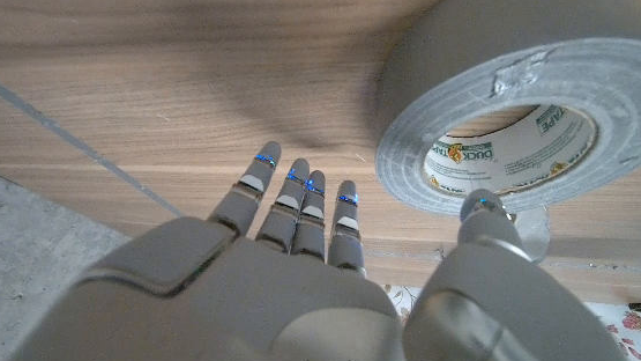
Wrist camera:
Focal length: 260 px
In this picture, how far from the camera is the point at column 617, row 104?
4.1 inches.
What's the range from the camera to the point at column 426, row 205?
It's about 7.3 inches away.
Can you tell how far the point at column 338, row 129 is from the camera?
It's about 8.0 inches away.
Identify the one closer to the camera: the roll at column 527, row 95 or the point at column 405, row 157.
Looks like the roll at column 527, row 95.
